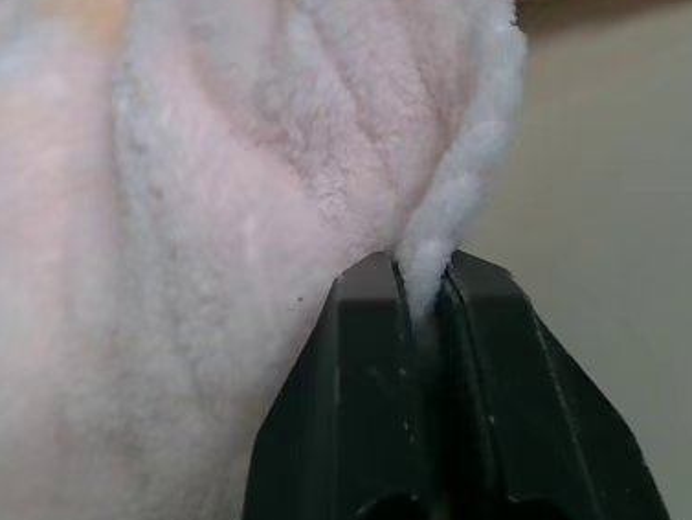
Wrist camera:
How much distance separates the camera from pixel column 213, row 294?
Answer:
about 9.1 centimetres
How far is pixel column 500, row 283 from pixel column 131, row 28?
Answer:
about 7.0 centimetres
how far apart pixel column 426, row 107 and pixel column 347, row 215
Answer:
about 1.9 centimetres
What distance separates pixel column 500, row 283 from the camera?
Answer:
about 8.1 centimetres
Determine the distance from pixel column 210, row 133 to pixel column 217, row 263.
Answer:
about 2.0 centimetres
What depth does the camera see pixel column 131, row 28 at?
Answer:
about 11.1 centimetres
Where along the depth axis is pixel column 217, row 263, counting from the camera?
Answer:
about 9.2 centimetres
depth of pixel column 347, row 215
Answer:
about 9.5 centimetres
